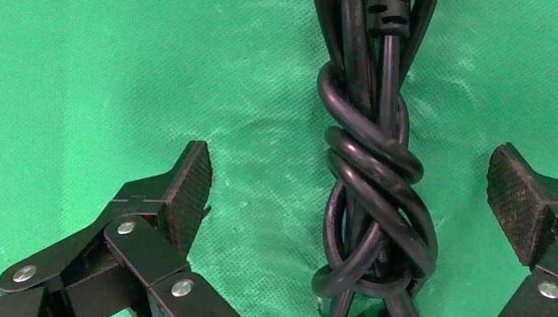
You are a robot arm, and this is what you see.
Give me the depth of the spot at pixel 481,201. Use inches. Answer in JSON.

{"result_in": 6.2}

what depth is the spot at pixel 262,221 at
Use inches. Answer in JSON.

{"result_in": 6.8}

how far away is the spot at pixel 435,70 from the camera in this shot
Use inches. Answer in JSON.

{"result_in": 5.9}

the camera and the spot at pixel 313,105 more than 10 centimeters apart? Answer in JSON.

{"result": true}

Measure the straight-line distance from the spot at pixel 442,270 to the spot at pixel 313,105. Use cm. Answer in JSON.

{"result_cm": 8.1}

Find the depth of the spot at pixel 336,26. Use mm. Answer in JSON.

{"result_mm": 124}

